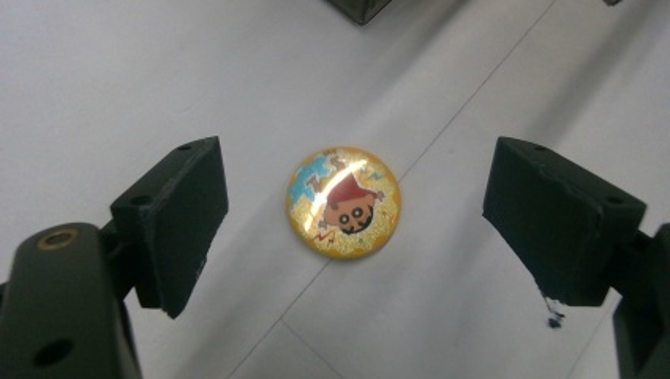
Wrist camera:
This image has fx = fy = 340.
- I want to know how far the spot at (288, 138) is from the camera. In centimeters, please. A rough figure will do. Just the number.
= 14
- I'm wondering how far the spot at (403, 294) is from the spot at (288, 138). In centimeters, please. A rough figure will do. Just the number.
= 8
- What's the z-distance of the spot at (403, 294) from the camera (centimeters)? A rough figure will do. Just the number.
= 13
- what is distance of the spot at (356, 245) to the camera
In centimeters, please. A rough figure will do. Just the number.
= 13
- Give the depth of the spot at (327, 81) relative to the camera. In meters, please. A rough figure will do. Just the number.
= 0.15
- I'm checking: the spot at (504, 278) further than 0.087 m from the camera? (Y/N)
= Y
